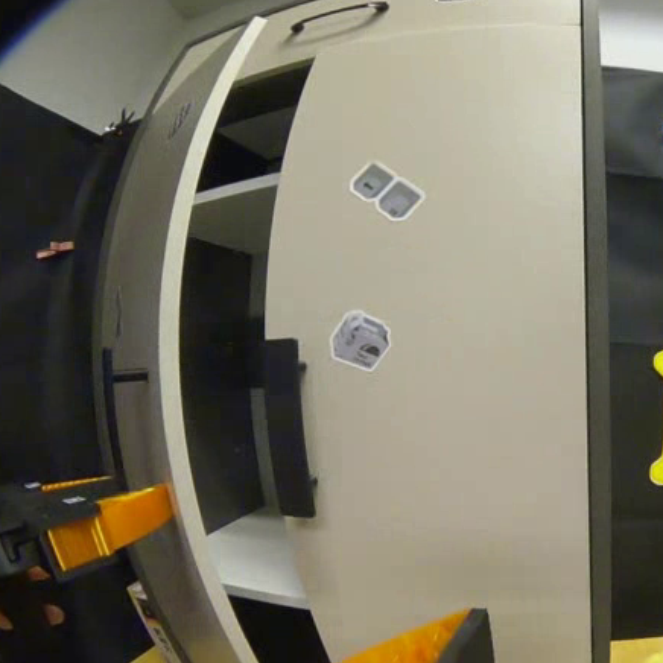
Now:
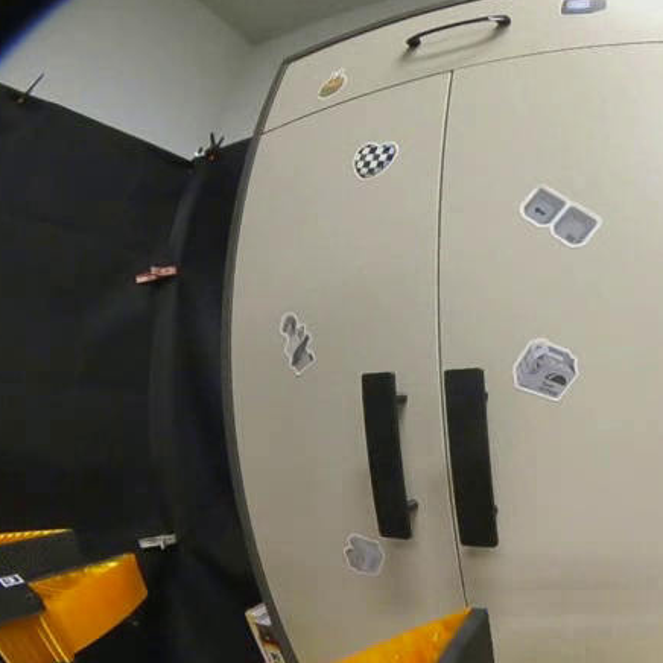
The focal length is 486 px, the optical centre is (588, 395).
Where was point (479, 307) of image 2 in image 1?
[300, 278]
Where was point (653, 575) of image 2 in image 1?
[470, 549]
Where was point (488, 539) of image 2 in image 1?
[308, 509]
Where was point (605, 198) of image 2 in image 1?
[434, 174]
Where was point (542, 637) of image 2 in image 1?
[374, 610]
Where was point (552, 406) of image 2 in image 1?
[366, 377]
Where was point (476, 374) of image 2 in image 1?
[291, 345]
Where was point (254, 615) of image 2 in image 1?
[134, 590]
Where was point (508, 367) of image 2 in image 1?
[325, 338]
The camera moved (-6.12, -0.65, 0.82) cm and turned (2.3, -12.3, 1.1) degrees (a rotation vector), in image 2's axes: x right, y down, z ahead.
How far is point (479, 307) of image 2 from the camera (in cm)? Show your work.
In image 1: (300, 278)
Lens distortion: too large to triangulate
Depth ~ 35.3 cm
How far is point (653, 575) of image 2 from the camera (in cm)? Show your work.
In image 1: (470, 549)
Lens distortion: too large to triangulate
Depth ~ 34.7 cm
